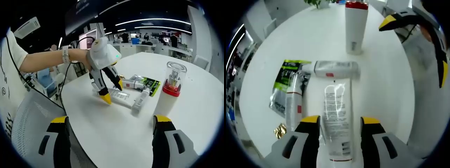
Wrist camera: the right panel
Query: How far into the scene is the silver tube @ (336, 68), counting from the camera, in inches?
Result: Depth: 5.3 inches.
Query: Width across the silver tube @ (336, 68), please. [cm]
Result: About 3.2 centimetres across.
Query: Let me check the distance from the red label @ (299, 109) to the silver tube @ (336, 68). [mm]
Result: Roughly 105 millimetres in a straight line.
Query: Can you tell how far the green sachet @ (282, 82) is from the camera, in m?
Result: Roughly 0.159 metres.
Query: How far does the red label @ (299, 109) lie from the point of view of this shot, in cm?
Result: Close to 12.3 centimetres.
